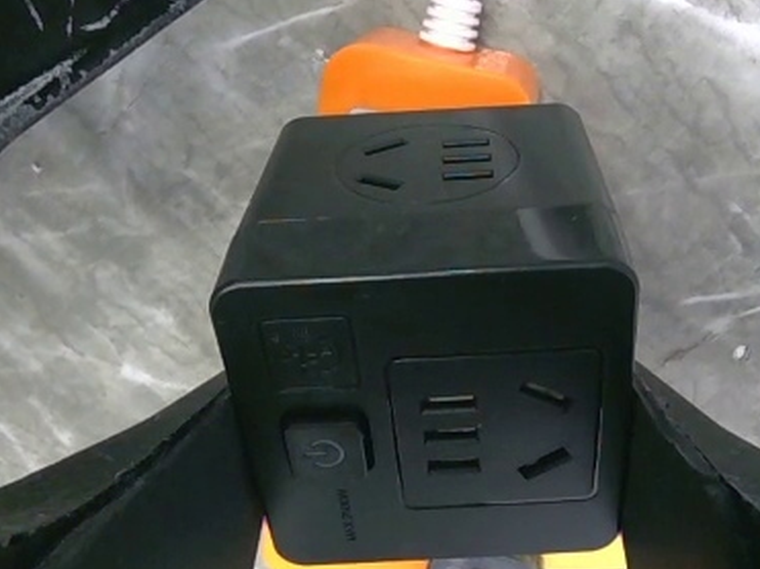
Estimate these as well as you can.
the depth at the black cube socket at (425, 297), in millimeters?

The black cube socket at (425, 297) sits about 109 millimeters away.

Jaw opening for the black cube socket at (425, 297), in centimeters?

5.8 centimeters, roughly.

